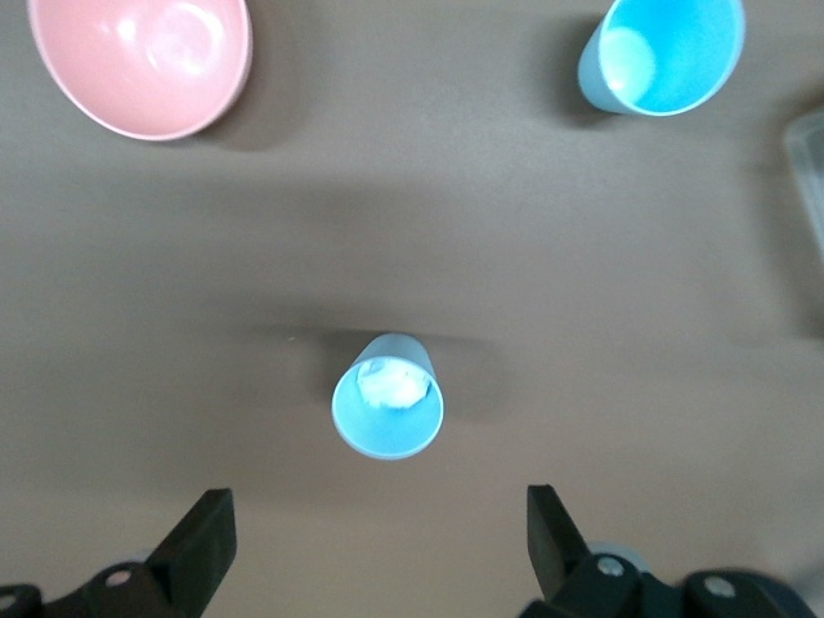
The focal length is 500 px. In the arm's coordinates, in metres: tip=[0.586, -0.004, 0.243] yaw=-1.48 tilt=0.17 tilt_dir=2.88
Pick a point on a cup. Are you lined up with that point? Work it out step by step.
Cup: pixel (388, 399)
Going straight down, the gripper lands at: (416, 301)
Gap right in the picture ≈ -0.023 m
Gap up in the picture ≈ -0.077 m
Picture right, in the arm's axes = (cos(yaw), sin(yaw)) = (cos(-1.48), sin(-1.48)) = (0.091, -0.996)
Picture up, in the arm's axes = (-sin(yaw), cos(yaw)) = (0.996, 0.091)
Move = gap right × picture right + gap up × picture up = -0.023 × (0.091, -0.996) + (-0.077) × (0.996, 0.091) = (-0.079, 0.016) m
Target = tip + move = (0.586, -0.004) + (-0.079, 0.016) = (0.507, 0.012) m
Distance to move = √((-0.079)² + 0.016²) = 0.081 m
Lined up (within 0.02 m)? 0.081 ≥ 0.02, so no
